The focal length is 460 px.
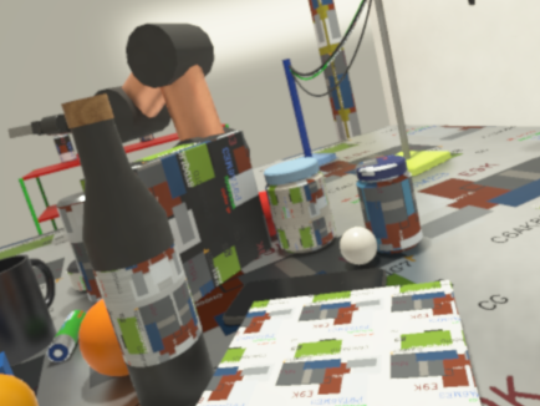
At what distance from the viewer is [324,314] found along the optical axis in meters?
0.361

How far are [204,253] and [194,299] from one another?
0.167 feet

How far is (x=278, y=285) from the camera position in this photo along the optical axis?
19.19 inches

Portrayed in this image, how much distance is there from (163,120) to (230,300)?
444 millimetres

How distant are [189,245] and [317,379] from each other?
262 mm

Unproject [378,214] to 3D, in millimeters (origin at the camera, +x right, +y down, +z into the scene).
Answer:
(118, 13, 495)

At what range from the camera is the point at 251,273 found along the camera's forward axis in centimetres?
55.8

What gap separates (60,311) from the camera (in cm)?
59.7

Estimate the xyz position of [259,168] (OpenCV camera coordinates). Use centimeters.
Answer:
(-2.7, -8.9, 119.8)

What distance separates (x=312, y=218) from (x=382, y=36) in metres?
0.406

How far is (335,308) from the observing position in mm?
366

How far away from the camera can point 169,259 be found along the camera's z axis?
13.43 inches

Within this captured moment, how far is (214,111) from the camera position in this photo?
0.743 metres

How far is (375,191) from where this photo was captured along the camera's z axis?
1.599 feet

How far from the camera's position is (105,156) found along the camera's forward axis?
32.0 centimetres

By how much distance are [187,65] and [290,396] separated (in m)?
0.547

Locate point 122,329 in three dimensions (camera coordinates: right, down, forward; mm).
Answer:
(-104, 89, 339)
